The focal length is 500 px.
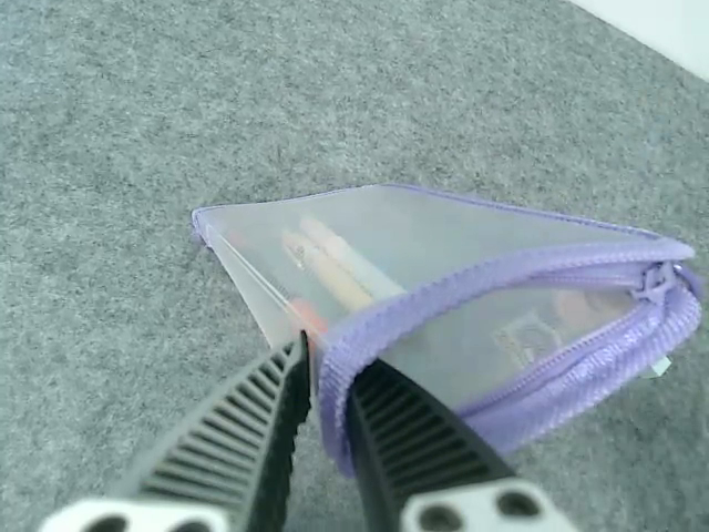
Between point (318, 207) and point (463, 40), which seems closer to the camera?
point (318, 207)

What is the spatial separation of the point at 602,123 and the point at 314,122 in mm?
237

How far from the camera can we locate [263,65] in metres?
0.334

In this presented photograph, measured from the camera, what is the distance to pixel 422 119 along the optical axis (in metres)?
0.356

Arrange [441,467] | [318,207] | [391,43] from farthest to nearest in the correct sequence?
[391,43]
[318,207]
[441,467]

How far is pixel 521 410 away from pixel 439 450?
0.068 metres

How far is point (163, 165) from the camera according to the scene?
0.969ft

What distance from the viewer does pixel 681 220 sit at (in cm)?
39.4

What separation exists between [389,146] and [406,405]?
26.1 centimetres

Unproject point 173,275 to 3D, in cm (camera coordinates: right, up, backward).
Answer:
(-9.9, -0.6, -27.7)

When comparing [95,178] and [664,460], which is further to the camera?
[664,460]

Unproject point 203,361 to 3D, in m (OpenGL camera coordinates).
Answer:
(-0.080, -0.052, -0.268)

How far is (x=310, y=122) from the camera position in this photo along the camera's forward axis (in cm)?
33.1

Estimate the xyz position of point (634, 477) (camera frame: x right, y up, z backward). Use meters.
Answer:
(0.176, -0.133, -0.315)

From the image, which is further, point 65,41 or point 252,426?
point 65,41

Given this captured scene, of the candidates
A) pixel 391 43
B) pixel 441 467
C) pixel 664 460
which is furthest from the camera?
pixel 391 43

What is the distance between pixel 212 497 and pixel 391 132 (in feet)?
0.981

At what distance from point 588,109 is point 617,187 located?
0.227 feet

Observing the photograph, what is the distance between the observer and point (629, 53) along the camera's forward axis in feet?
1.431

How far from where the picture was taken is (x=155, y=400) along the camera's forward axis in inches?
10.08

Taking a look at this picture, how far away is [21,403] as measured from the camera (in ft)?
0.788

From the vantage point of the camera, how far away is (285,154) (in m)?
0.319

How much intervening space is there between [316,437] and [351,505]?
0.040 metres
